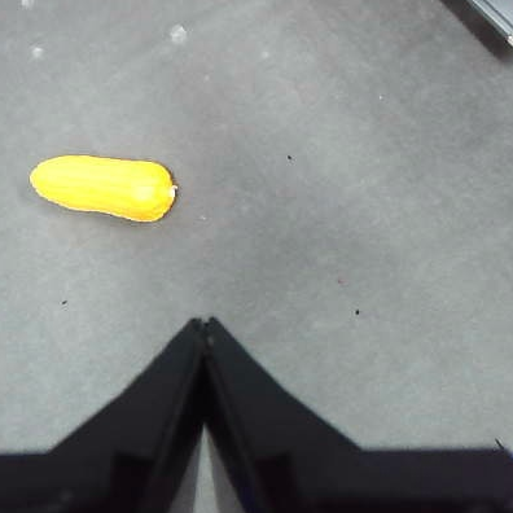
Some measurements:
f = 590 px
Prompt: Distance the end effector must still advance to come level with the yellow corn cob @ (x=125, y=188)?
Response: Roughly 33.1 cm.

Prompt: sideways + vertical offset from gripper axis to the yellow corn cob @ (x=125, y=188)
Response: Left: 6.2 cm; down: 6.7 cm.

